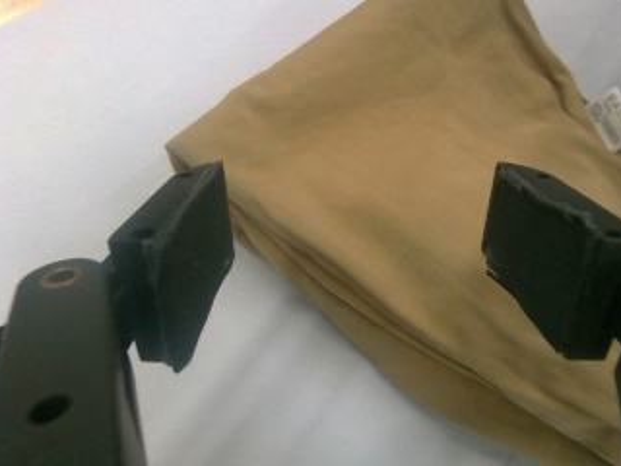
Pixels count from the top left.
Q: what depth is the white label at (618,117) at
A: It's 19.1 cm away.
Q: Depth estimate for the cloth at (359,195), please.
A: The depth is 16.7 cm.
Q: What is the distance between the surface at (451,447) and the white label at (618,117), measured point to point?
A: Close to 16.8 cm.
